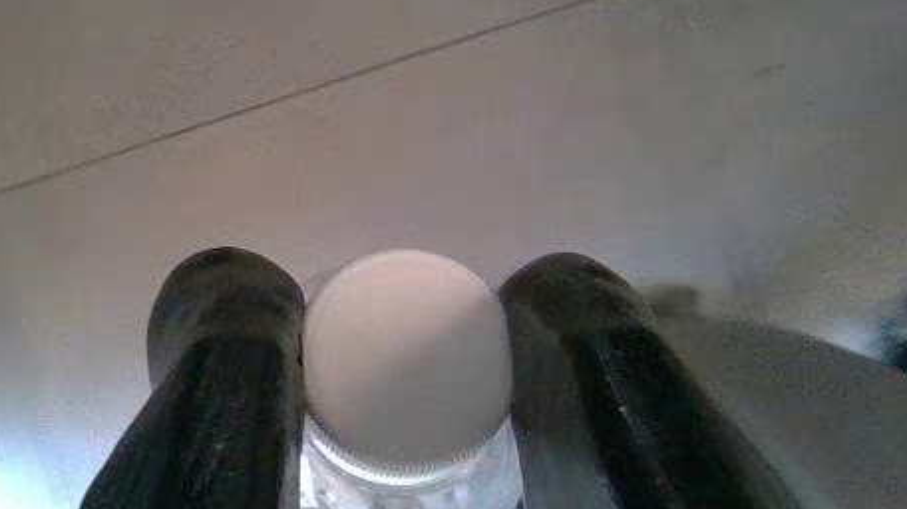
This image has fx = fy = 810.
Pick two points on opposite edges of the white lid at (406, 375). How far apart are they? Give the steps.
Actual size ≈ 2.6 cm
Edge pixels: (406, 251), (406, 466)
Apparent size = 466 − 251 = 215 px
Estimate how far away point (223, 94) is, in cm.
68.5
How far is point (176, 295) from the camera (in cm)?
10.1
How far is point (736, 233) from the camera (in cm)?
62.7
